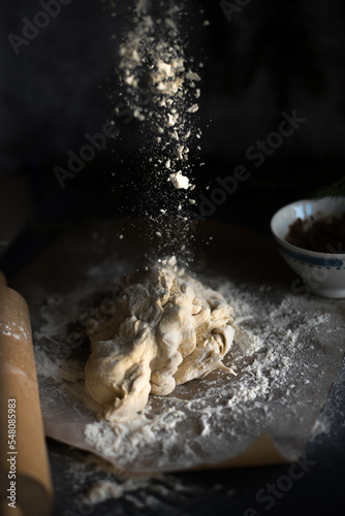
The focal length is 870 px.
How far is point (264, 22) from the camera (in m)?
1.384
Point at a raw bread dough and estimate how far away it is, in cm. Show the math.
Location: (156, 339)
Endpoints: (92, 396), (210, 289)
Apparent size = √((210 − 92)² + (396 − 289)²) = 159 px
Real size ≈ 19.0 cm
Distance from the camera = focal length × real size ÷ apparent size = 870 × 19.0 ÷ 159 = 104.0 cm
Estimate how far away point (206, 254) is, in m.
1.295
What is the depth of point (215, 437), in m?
0.958
